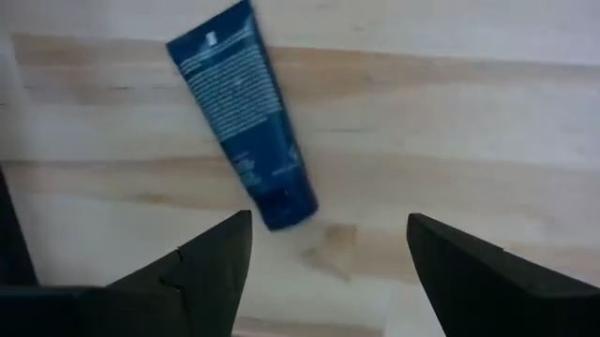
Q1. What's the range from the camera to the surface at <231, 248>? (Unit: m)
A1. approx. 0.083 metres

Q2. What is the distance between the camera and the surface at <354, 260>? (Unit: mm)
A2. approx. 184 millimetres

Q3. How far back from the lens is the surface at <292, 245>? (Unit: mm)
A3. approx. 185 millimetres

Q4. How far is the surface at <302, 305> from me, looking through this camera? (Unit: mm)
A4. approx. 202 millimetres

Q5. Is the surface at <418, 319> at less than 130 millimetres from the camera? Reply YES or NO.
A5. NO

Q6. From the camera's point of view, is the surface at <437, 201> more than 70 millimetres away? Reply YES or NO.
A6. YES

